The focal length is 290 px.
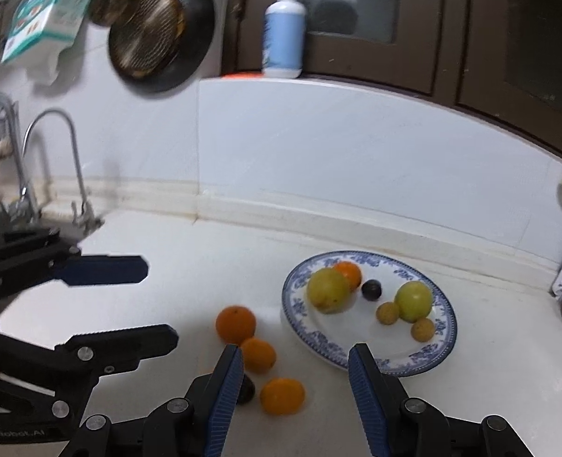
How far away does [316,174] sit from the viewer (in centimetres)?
43.7

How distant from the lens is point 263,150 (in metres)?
0.440

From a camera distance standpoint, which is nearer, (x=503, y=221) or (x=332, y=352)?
(x=332, y=352)

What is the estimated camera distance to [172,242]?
0.431 m

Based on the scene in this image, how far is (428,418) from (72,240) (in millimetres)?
594

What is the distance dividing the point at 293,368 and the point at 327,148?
308 mm

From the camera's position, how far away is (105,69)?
0.425m

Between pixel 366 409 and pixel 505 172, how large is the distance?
0.442 metres

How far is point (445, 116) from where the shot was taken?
341 millimetres

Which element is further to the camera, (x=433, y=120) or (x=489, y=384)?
(x=433, y=120)

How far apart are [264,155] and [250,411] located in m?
0.359

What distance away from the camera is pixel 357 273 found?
0.337m

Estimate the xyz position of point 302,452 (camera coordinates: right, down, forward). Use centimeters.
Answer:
(1.5, 17.0, 17.1)

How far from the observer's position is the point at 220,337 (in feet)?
0.899

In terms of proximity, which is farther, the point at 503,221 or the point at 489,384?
the point at 503,221

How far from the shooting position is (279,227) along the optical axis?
475mm

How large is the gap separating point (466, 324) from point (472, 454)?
32.1cm

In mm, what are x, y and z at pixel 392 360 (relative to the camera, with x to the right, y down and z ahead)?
(110, 127, 246)

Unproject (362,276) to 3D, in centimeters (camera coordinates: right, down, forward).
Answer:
(11.1, 6.3, 37.5)

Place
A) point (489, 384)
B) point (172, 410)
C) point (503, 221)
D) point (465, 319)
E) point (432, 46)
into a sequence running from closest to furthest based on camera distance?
point (172, 410)
point (489, 384)
point (465, 319)
point (432, 46)
point (503, 221)

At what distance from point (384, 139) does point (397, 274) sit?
0.640 feet

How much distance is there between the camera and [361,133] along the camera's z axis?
39.0 cm

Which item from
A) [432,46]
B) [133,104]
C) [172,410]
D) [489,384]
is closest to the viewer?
[172,410]
